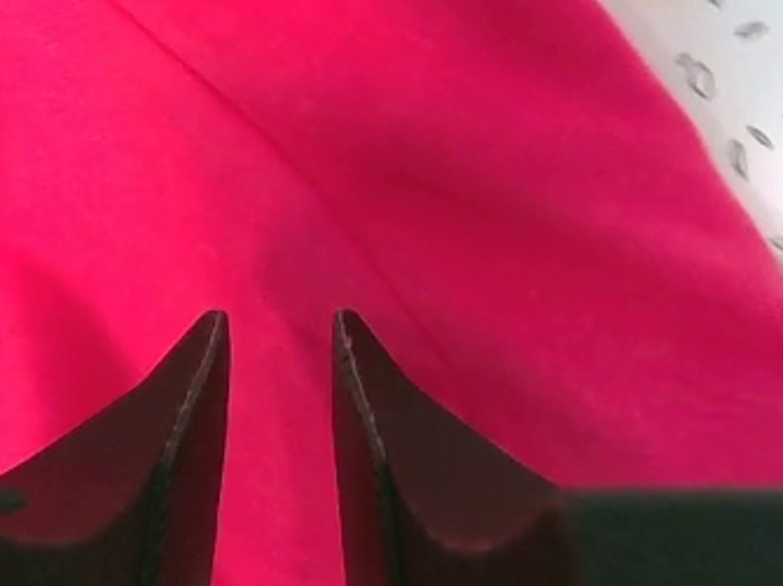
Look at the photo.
[request] The cloth at (x=22, y=3) on the left side of the tool? True or false?
[reply] True
[request] Find the distance between the cloth at (x=22, y=3) and the camera. Report lengths in cm. No need to be exact. Leave out the unit.
[reply] 15
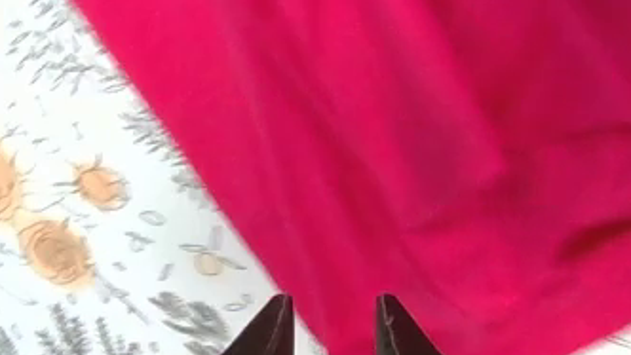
[request] The cloth at (x=538, y=44) on the left side of the tool? True or false?
[reply] False
[request] Find the distance between the cloth at (x=538, y=44) and the camera. Report lengths in cm. No need to be exact. Leave out the unit.
[reply] 19
